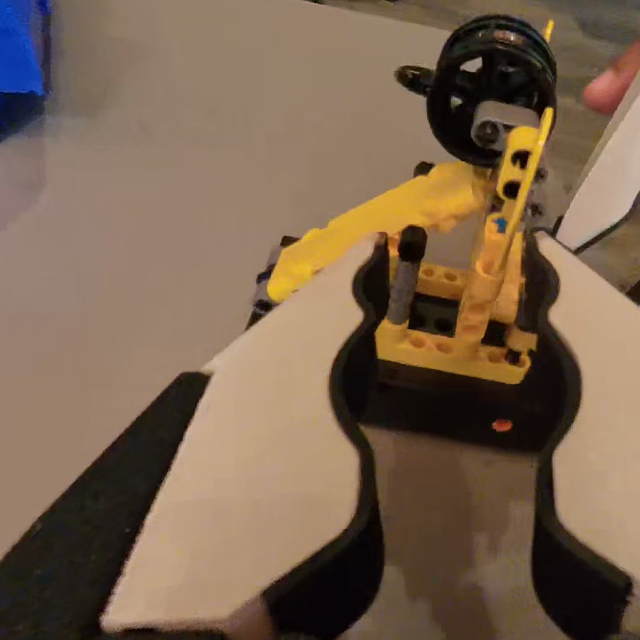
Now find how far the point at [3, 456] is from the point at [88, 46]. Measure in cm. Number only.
21.9
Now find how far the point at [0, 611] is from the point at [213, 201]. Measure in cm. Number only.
22.0
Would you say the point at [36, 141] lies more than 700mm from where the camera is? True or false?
False.
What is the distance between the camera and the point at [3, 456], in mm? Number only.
198
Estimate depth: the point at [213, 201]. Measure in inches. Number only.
10.9
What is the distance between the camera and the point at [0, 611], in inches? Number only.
2.9
